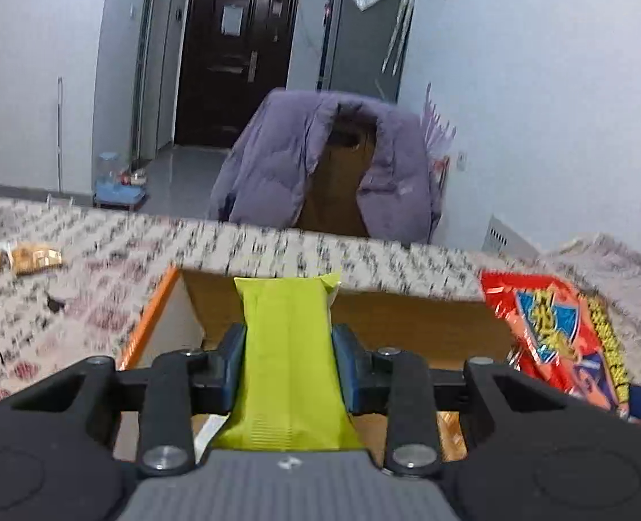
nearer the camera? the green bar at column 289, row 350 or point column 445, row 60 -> The green bar at column 289, row 350
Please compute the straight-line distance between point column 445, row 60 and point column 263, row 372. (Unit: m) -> 2.298 metres
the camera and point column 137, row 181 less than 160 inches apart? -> Yep
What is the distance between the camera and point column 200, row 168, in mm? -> 3712 millimetres
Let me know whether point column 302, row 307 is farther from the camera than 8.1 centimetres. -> Yep
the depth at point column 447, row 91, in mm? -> 2010 millimetres
